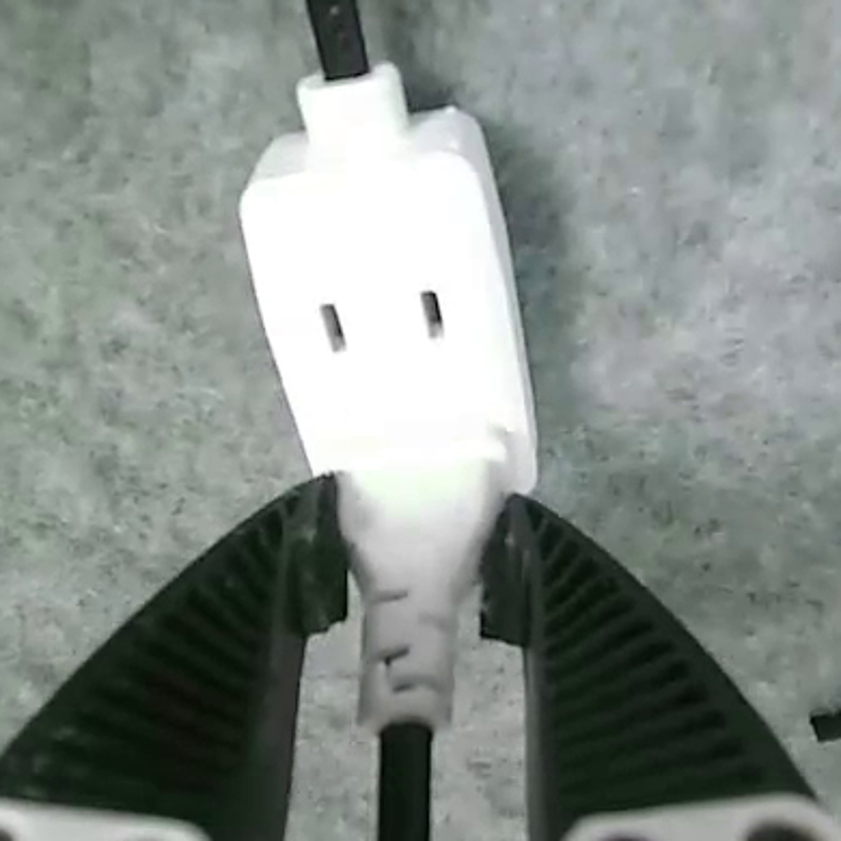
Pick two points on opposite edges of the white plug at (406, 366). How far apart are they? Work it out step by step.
Physical size ≈ 6.0 cm
Edges: (336, 82), (463, 592)
Size in pixels = sqrt((463 - 336)^2 + (592 - 82)^2) = 526 px
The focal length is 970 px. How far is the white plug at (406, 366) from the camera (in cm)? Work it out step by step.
Depth = focal length * physical size / size in pixels = 970 * 6.0 / 526 = 11.1 cm
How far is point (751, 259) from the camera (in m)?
0.125
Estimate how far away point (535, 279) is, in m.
0.130
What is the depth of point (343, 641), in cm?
16.5
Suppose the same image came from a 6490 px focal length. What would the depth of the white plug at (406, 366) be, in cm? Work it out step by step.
Depth = focal length * physical size / size in pixels = 6490 * 6.0 / 526 = 74.0 cm
